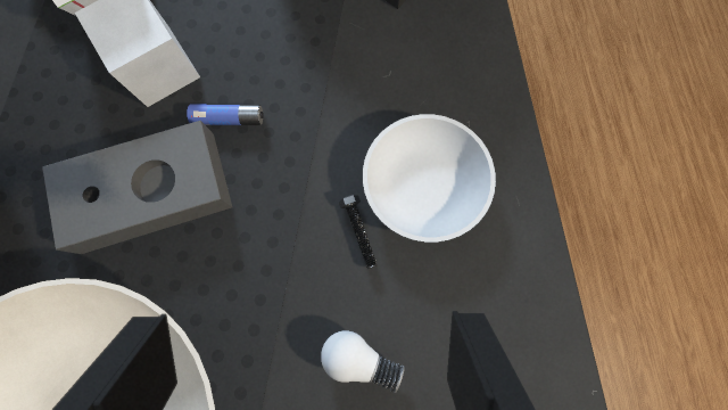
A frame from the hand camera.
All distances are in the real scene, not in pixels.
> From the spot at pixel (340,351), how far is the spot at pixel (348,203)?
3.7 inches
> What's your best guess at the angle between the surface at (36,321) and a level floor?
46°
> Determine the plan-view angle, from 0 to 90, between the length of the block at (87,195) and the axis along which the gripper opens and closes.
17°
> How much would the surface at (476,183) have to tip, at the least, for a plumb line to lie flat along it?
44°
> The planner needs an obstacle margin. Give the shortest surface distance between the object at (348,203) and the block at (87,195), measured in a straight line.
2.9 inches
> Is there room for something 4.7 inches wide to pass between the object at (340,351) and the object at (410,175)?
nope
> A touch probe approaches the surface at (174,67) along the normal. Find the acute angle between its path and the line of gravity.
90°
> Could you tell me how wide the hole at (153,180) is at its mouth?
1.1 inches
